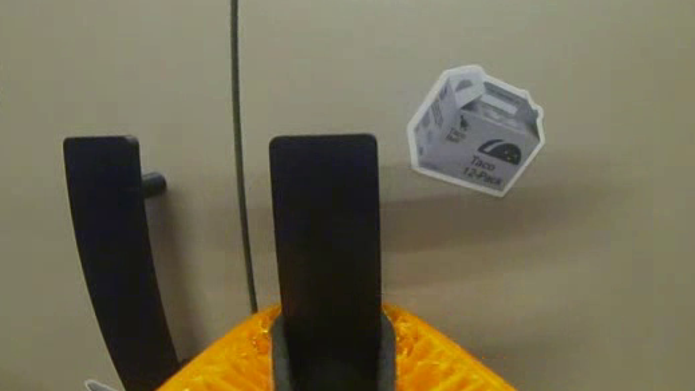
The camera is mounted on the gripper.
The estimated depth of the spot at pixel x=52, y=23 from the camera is 0.146 m.
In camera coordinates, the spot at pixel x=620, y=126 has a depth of 0.141 m.
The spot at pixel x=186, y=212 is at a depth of 0.160 m.
